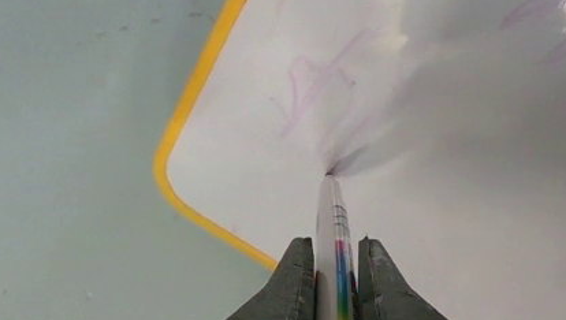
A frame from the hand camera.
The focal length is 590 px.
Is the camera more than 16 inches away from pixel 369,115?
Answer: No
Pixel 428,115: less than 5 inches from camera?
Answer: No
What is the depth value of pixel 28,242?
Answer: Roughly 11.2 inches
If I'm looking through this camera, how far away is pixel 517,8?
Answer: Roughly 6.7 inches
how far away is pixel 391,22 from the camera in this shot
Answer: Roughly 7.3 inches
